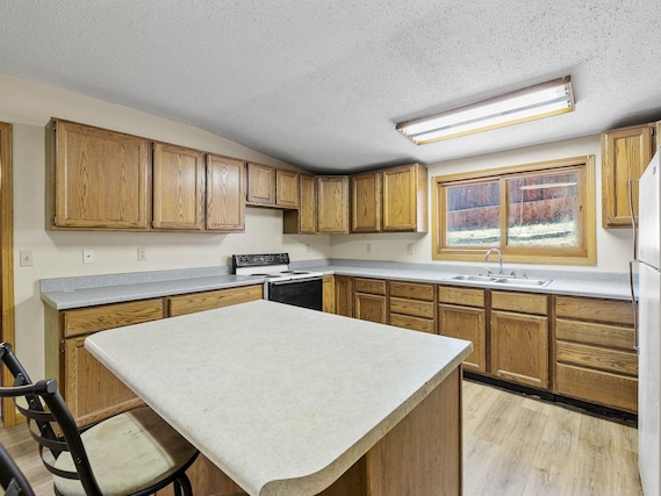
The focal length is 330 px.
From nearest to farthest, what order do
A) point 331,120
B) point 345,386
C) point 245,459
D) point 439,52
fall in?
point 245,459 → point 345,386 → point 439,52 → point 331,120

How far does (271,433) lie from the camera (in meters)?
0.62

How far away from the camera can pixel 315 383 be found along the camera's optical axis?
846 mm

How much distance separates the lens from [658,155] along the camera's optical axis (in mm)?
1252

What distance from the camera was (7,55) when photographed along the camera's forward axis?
6.44 ft

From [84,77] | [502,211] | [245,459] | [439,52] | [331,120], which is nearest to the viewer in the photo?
[245,459]

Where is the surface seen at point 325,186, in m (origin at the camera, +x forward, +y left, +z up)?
(4.12, 0.06, 0.77)

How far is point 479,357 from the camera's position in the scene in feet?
9.31

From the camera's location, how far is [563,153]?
9.62 feet

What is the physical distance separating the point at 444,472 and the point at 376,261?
127 inches

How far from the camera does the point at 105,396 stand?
2.17 meters

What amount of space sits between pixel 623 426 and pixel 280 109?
334 centimetres

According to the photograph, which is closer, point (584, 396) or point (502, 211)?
point (584, 396)

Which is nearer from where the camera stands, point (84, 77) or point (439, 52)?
point (439, 52)

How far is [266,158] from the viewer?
3888mm

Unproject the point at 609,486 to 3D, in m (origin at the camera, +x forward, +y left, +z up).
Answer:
(1.68, -1.40, -1.20)

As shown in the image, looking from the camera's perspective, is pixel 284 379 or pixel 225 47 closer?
pixel 284 379

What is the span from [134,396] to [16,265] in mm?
1235

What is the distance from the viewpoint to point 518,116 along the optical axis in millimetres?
2375

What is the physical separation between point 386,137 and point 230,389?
2.75 meters

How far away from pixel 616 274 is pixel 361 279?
2.21 m

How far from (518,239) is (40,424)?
3.60 m

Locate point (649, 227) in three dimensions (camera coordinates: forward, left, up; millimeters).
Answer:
(1432, -1372, 90)
